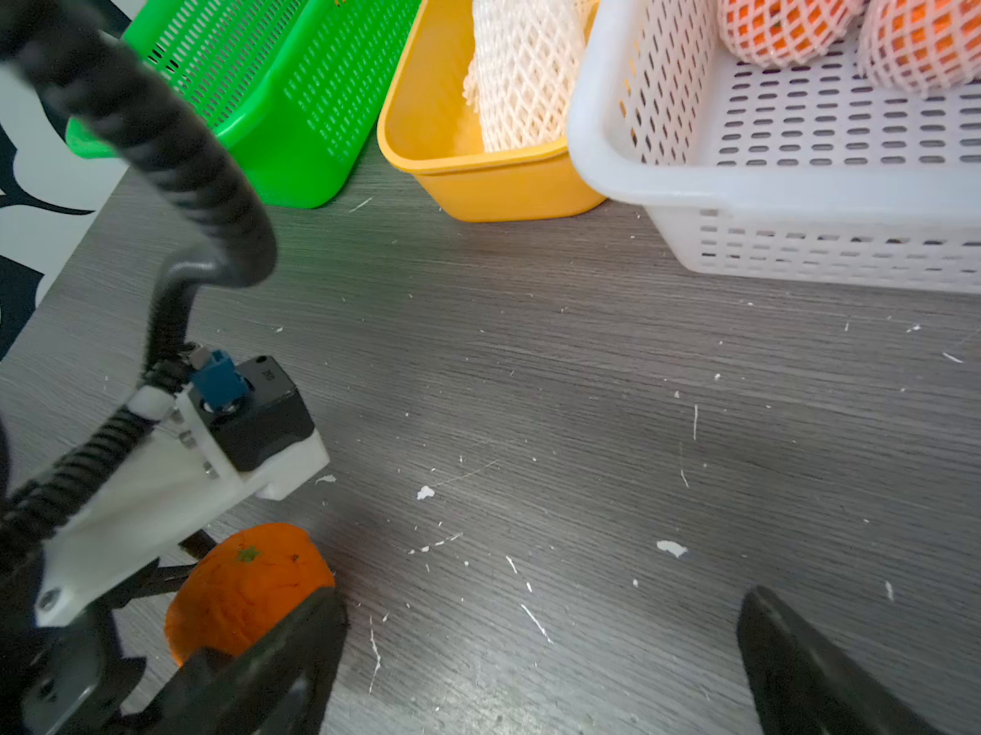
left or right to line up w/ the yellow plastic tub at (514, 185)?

left

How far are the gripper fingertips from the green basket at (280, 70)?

331 mm

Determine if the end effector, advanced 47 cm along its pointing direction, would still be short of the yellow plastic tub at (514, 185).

no

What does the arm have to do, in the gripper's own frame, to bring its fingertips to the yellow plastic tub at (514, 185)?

left 21 mm, up 71 mm, forward 194 mm

